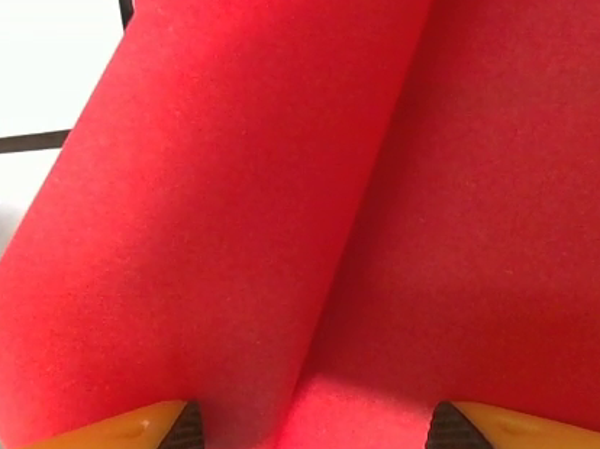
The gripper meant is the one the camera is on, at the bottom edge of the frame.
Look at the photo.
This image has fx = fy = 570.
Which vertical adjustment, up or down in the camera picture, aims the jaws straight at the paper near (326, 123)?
up
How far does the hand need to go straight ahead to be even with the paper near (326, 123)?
about 1.1 cm
